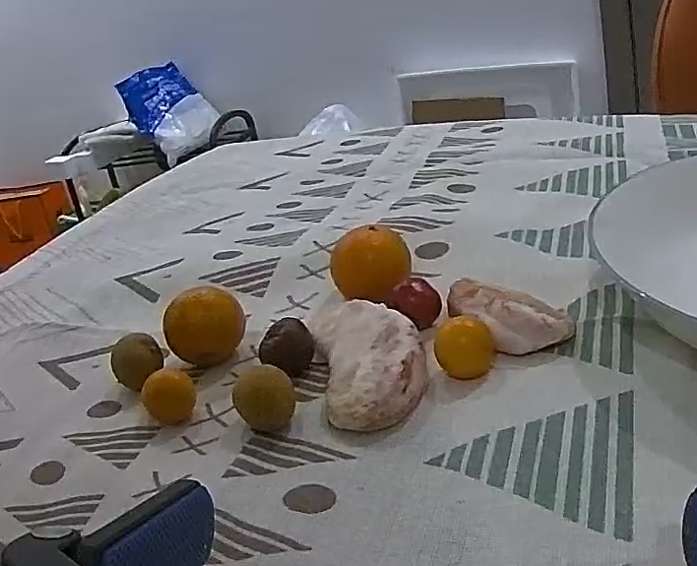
the surface at (696,243) depth (from camera):
334 mm.
the surface at (346,353) depth:
309 mm.
point-to-point distance the surface at (239,95)–the surface at (535,217):
1819 mm.
true distance the surface at (10,155) to the surface at (346,353):
2696 mm.
the surface at (358,119) vs the surface at (535,217) farther:
The surface at (358,119).
range the surface at (696,243) to the surface at (358,119):
1701 mm.
larger camera distance the surface at (595,356) or the surface at (239,95):
The surface at (239,95).
the surface at (10,155) camera distance:
2602 mm.
